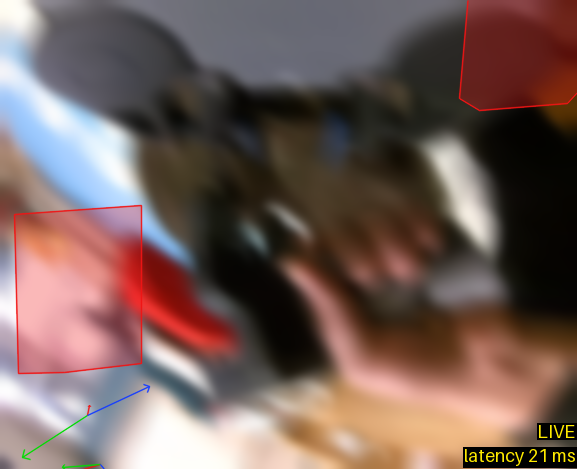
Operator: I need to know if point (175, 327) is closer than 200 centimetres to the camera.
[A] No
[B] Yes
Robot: B
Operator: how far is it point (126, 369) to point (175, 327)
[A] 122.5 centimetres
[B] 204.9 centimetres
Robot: A
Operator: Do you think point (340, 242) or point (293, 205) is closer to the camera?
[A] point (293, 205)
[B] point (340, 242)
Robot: B
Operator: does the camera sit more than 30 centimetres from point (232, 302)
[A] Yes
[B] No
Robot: B
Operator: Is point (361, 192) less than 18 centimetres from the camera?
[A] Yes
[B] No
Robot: B
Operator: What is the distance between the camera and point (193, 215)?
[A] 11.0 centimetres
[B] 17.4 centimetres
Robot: B
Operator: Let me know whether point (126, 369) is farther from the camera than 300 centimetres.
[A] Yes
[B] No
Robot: B
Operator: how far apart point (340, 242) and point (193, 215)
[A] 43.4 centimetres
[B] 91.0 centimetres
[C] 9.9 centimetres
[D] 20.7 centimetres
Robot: C
